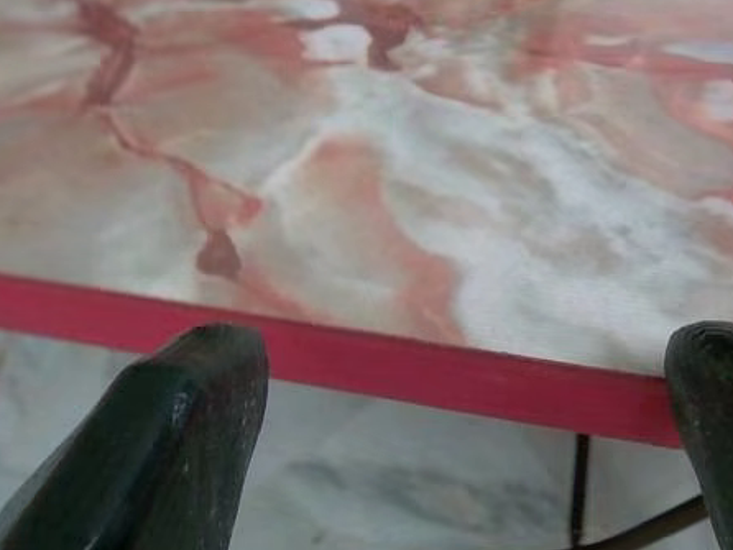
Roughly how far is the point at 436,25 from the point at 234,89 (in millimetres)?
77

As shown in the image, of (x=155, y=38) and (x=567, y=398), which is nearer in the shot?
(x=567, y=398)

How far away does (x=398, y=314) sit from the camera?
0.126 meters

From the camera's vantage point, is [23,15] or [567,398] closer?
[567,398]

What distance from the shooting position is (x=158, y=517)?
6.3 cm

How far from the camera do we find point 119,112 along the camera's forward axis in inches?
7.83

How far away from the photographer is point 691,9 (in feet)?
0.773

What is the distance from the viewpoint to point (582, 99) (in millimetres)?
186

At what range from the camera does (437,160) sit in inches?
6.53

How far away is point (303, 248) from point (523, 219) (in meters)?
0.048

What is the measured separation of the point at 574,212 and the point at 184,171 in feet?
0.312

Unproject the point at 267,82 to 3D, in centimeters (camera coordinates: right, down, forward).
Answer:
(-2.9, -5.8, 20.6)

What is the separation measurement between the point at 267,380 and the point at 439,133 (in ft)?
0.301

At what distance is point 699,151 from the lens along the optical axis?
160 millimetres

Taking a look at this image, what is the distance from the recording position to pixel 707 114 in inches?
6.88

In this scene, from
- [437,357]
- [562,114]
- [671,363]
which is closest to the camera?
[671,363]

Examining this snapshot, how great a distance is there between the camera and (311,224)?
150mm

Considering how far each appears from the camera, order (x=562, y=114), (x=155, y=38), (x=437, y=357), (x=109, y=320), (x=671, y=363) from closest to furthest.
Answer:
(x=671, y=363)
(x=437, y=357)
(x=109, y=320)
(x=562, y=114)
(x=155, y=38)

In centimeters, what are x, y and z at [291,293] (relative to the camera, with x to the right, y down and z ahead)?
(-1.4, 0.4, 13.4)

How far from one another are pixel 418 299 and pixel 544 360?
2.8 centimetres

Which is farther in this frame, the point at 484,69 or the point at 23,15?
the point at 23,15

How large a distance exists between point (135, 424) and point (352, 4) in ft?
0.733

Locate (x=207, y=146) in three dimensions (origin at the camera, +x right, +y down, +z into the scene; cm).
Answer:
(-4.1, -3.3, 18.0)
